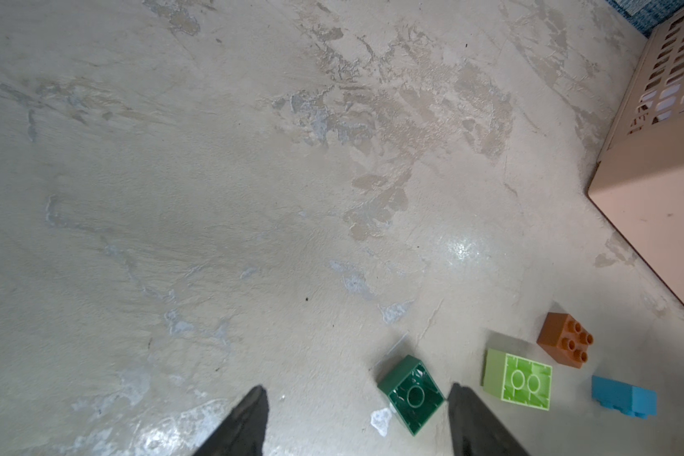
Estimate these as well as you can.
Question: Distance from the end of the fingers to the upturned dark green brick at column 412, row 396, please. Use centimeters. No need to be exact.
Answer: 11 cm from the fingertips.

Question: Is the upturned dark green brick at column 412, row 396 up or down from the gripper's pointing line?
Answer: Move down.

